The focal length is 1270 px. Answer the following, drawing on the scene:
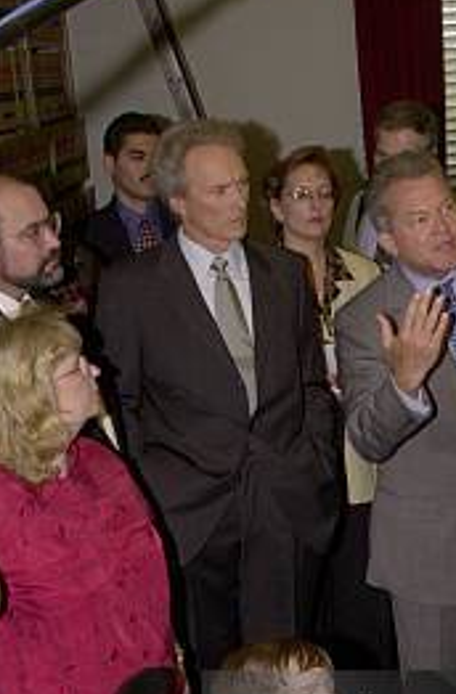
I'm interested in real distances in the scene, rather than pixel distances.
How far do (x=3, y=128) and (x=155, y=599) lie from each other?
7.27 feet

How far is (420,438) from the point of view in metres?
2.76

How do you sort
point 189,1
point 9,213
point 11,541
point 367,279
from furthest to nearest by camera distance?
point 189,1 → point 367,279 → point 9,213 → point 11,541

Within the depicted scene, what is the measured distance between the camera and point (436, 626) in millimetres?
2806

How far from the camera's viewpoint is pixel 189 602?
2.99 m

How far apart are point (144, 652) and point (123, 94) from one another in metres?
3.89

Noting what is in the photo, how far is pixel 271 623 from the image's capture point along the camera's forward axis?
9.84ft

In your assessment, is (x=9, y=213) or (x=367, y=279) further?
(x=367, y=279)

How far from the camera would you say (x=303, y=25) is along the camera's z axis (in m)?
5.72

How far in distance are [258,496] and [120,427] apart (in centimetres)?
35

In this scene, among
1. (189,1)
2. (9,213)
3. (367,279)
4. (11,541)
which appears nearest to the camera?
(11,541)

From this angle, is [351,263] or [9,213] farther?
[351,263]

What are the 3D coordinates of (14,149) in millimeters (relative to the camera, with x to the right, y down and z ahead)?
(-664, -612, 4136)

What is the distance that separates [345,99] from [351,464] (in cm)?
287

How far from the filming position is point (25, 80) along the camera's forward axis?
14.9 feet

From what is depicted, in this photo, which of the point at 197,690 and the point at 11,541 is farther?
the point at 197,690

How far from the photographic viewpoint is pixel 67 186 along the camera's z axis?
509cm

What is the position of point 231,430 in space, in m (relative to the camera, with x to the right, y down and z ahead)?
(0.01, 0.19, 2.85)

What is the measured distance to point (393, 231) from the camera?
277 centimetres

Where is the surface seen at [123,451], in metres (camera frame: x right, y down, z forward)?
(-0.23, 0.24, 2.85)

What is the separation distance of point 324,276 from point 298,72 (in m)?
2.58

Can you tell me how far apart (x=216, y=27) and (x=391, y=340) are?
344cm

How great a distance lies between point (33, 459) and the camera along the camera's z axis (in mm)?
2156
